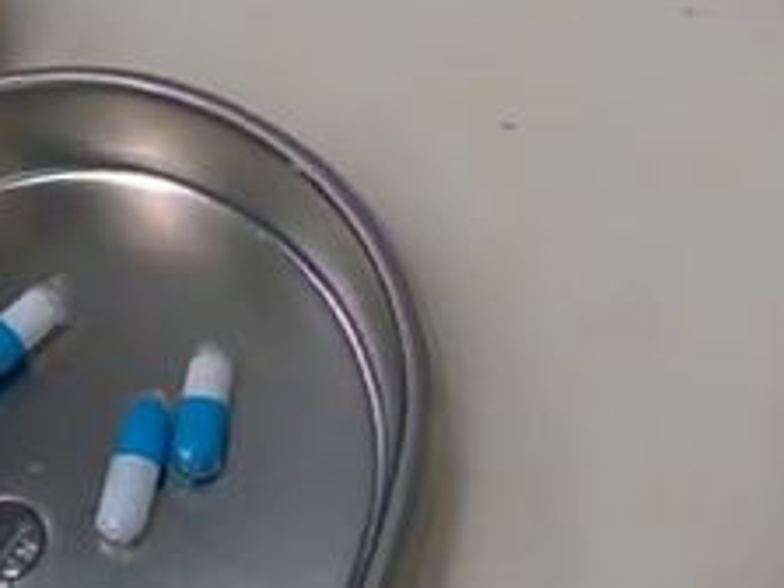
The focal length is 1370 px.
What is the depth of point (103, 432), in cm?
20.7
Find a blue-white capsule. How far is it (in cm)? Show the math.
Pixel: (201, 418)
Endpoints: (196, 482), (209, 346)
Span in pixels = √((209 - 196)² + (482 - 346)²) = 137 px
Physical span ≈ 2.1 cm
Distance = focal length · physical span / span in pixels = 1370 · 2.1 / 137 = 21.0 cm
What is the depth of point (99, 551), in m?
0.20
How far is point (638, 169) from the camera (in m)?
0.23
